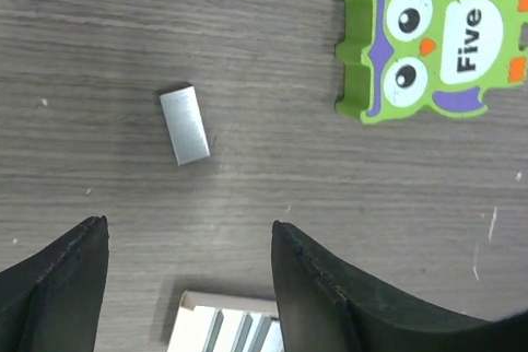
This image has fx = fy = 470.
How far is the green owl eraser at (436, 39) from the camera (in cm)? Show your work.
Physical size ≈ 6.9 cm
Edges: (336, 46), (520, 35)
Apparent size = √((520 − 336)² + (46 − 35)²) = 184 px
Depth = focal length × physical size ÷ apparent size = 470 × 6.9 ÷ 184 = 17.6 cm
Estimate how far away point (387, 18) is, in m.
0.161
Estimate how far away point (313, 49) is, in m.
0.175
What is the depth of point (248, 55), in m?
0.171
